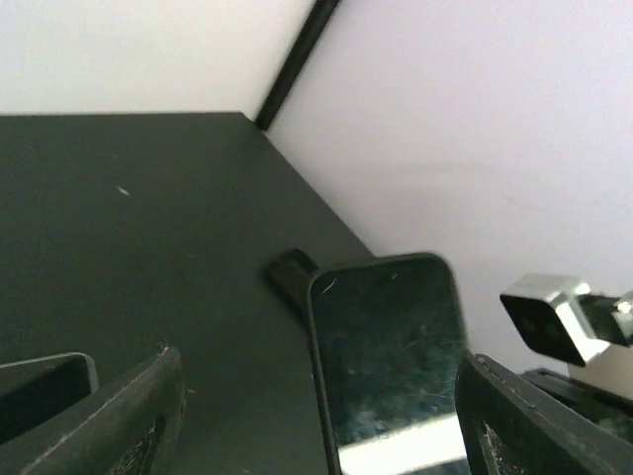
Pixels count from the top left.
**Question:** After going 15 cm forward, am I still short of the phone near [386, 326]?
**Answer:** no

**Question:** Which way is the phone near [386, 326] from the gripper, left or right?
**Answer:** right

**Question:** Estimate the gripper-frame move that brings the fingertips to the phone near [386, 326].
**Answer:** 2.9 cm right, 3.9 cm down, 6.9 cm forward

